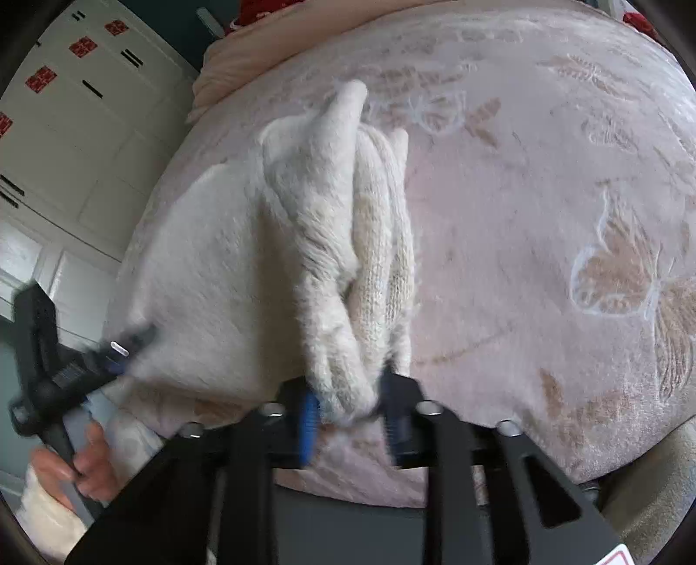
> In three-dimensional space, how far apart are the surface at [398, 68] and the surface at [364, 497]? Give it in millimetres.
Around 456 millimetres.
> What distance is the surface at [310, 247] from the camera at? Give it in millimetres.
Around 101 millimetres.
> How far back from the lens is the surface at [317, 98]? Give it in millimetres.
Around 318 millimetres.
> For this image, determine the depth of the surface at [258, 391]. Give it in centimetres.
Around 13.7 centimetres.
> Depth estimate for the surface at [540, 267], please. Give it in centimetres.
Around 11.5 centimetres.
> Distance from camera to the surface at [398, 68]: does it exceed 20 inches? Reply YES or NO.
NO.
